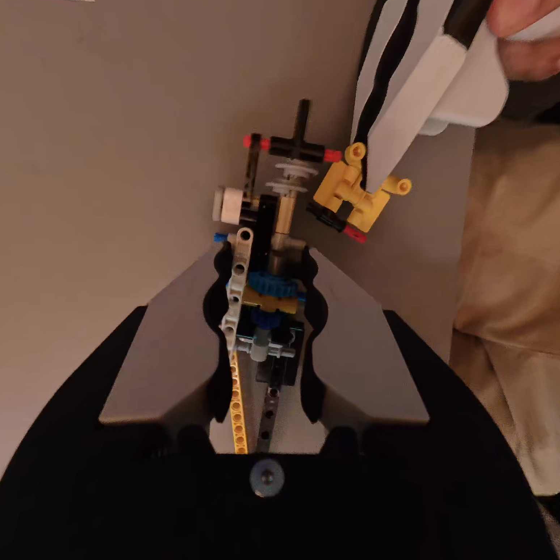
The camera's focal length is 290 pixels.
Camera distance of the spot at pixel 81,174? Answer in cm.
Looks like 15.8 centimetres.
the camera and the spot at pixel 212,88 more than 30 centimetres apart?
No
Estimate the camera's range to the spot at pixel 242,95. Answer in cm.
About 16.9 centimetres from the camera.
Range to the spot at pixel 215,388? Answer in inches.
The depth is 2.8 inches.
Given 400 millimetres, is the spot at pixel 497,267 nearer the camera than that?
Yes
